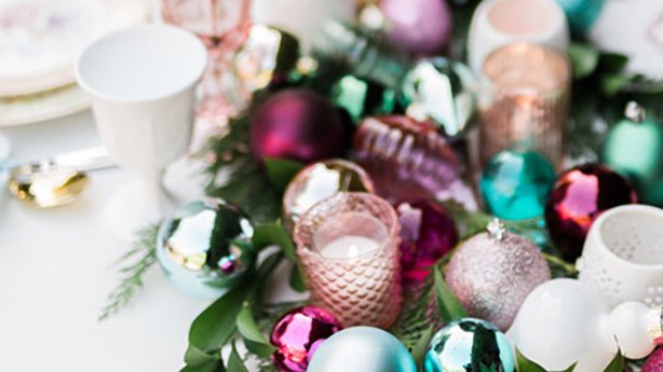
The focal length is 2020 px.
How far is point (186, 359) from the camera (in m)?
1.055
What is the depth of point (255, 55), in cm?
122.5
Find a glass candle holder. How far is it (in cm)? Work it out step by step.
Pixel: (352, 258)
Edges: (334, 194), (370, 324)
Apparent span = √((370 - 334)² + (324 - 194)²) = 135 px
Actual span ≈ 7.2 cm
Depth = focal length × actual span / apparent span = 2020 × 7.2 / 135 = 107.7 cm
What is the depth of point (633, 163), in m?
1.152
